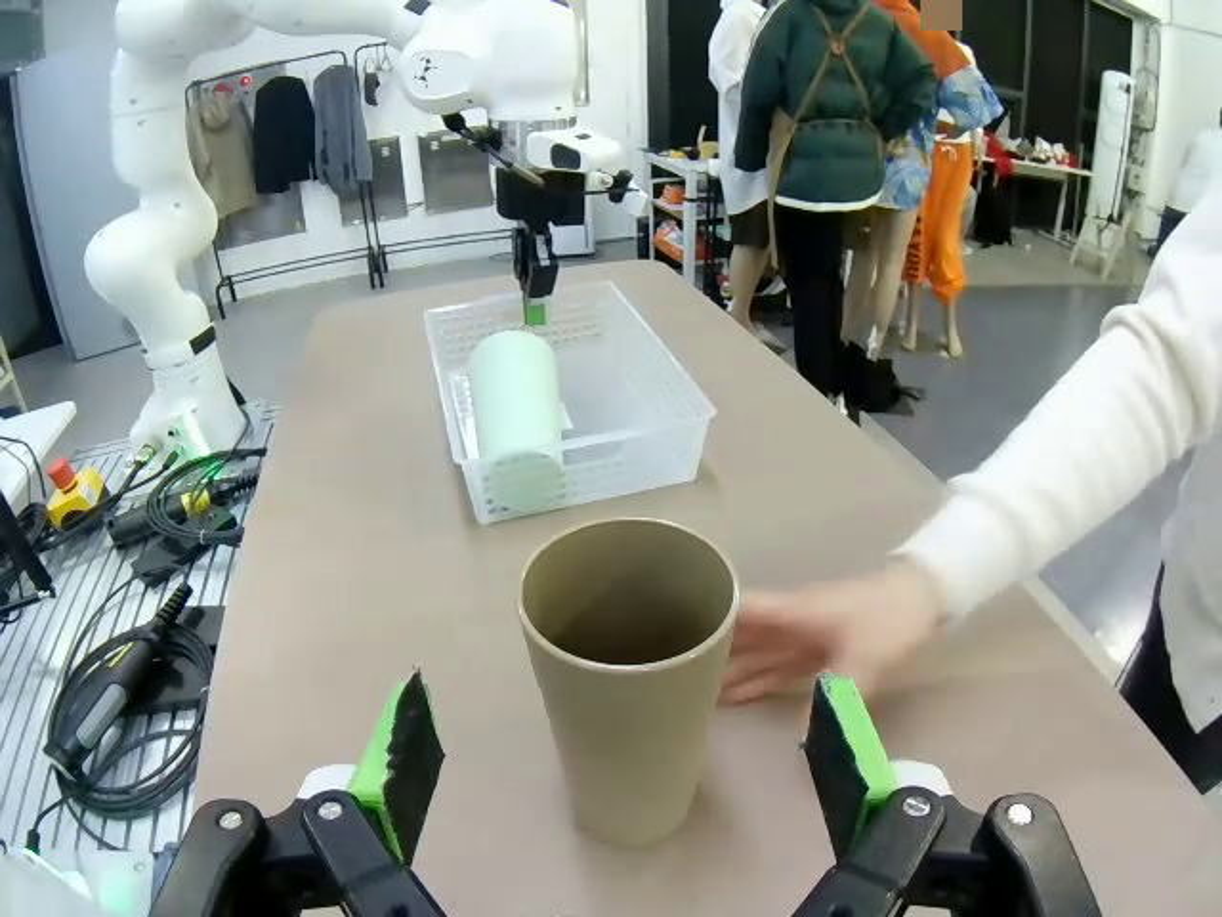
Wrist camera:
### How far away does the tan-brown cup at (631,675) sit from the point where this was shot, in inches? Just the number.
9.0

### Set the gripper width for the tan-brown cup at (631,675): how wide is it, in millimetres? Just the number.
73

